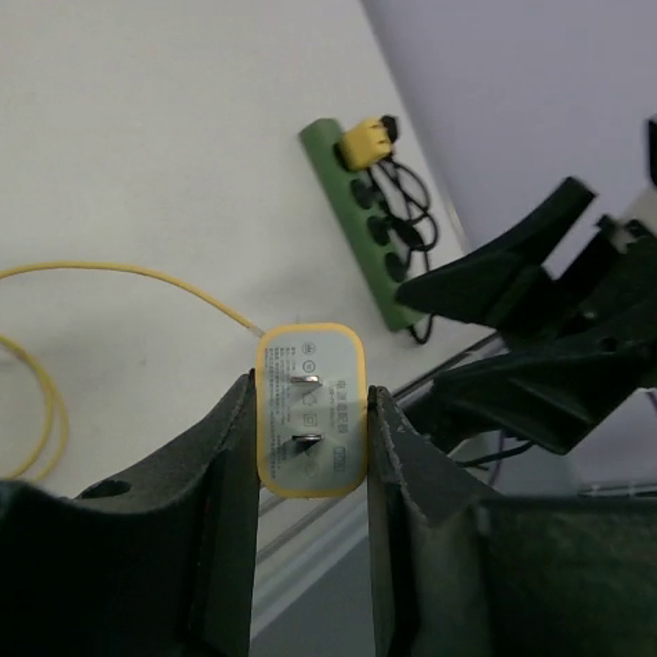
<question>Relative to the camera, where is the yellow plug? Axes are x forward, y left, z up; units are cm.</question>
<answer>(57.4, -2.3, 19.6)</answer>
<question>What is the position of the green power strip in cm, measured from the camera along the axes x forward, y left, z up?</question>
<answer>(58.9, -1.0, 14.0)</answer>
